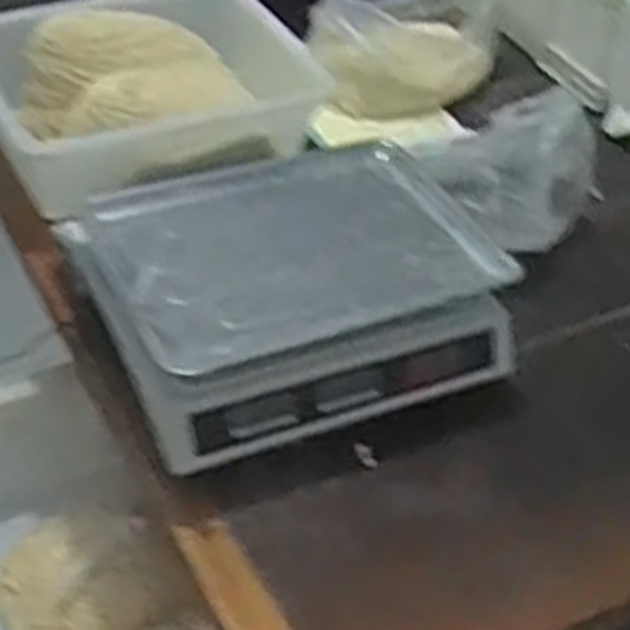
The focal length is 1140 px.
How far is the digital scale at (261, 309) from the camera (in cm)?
104.6
